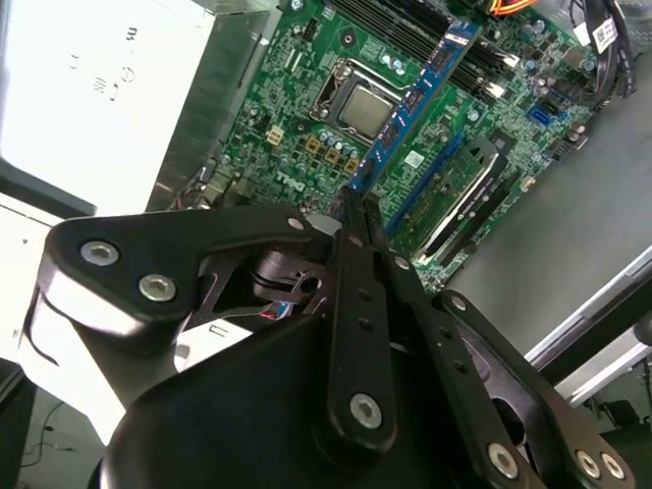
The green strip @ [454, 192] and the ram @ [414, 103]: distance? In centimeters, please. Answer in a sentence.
The real-world distance between the green strip @ [454, 192] and the ram @ [414, 103] is approximately 12 centimeters.
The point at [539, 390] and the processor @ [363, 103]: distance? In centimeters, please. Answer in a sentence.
The real-world distance between the point at [539, 390] and the processor @ [363, 103] is approximately 26 centimeters.
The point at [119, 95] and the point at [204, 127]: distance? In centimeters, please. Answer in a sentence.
The real-world distance between the point at [119, 95] and the point at [204, 127] is approximately 8 centimeters.
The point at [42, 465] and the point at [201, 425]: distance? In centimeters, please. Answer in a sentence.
The real-world distance between the point at [42, 465] and the point at [201, 425] is approximately 246 centimeters.
